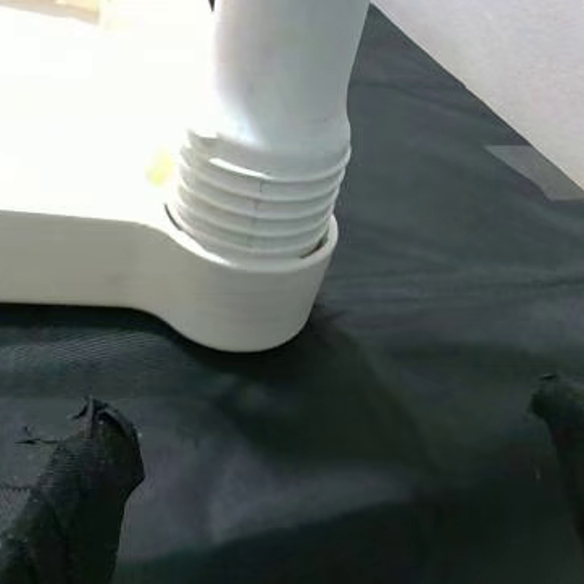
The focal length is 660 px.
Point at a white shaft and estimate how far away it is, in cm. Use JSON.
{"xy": [263, 154], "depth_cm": 17.4}
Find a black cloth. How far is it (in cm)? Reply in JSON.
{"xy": [347, 517], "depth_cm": 17.3}
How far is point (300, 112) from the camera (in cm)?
17.0
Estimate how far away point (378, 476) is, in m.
0.18
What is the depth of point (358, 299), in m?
0.24
